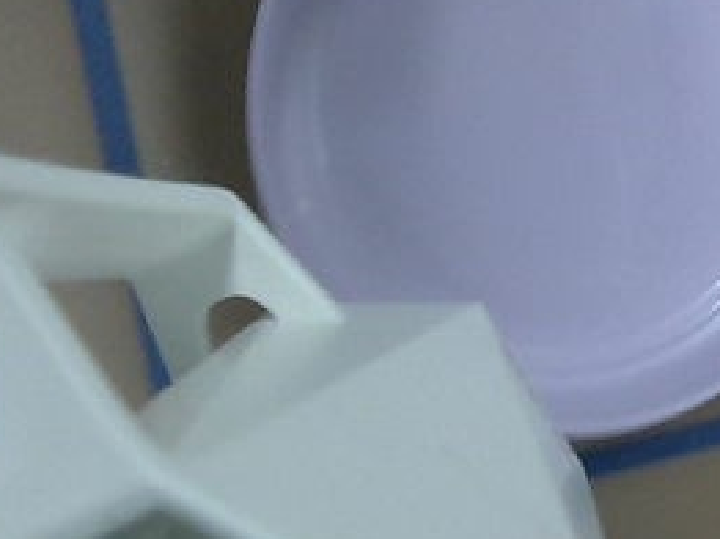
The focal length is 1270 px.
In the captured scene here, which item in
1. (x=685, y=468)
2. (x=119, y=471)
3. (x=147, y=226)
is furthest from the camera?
(x=685, y=468)

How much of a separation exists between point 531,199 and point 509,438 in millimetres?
228

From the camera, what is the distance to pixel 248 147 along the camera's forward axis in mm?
382

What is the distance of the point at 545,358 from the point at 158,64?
0.15 metres

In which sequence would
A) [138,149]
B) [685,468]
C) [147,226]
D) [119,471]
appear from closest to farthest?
[119,471] → [147,226] → [138,149] → [685,468]

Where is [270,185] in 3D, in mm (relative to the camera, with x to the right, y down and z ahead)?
(-25, -24, 364)

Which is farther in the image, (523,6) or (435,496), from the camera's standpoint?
(523,6)

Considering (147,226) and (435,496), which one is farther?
(147,226)

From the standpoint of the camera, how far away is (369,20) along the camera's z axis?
376 millimetres

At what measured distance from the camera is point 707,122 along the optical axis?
1.302ft

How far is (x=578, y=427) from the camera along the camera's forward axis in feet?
1.27

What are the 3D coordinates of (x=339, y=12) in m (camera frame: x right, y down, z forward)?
(-0.006, -0.075, 0.373)

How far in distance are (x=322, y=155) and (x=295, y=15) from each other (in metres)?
0.04

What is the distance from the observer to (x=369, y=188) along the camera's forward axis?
0.38 m

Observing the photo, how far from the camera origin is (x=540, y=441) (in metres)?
0.18

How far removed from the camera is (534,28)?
1.263 feet

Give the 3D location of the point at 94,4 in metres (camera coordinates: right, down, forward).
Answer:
(-0.075, -0.076, 0.370)

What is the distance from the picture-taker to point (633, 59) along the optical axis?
391 millimetres

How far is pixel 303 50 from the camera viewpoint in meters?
0.37

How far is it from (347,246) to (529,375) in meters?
0.07

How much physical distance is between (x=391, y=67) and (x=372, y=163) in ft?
0.10

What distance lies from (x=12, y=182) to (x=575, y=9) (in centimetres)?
22.6
